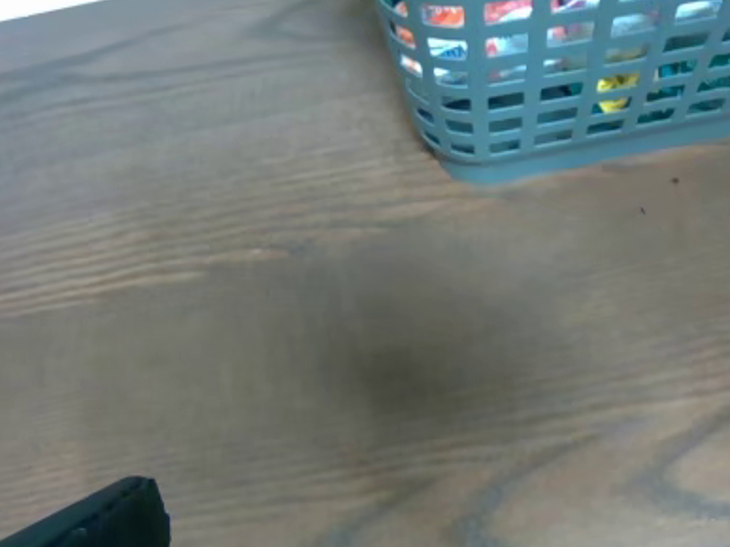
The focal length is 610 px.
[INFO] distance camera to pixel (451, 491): 353 millimetres
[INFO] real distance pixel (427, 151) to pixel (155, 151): 225 millimetres
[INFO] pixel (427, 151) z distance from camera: 487 millimetres
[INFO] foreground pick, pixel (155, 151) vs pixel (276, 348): Pixel (276, 348)
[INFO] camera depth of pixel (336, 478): 371 millimetres
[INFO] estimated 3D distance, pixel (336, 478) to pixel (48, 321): 244 millimetres
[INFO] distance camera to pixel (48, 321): 469 millimetres
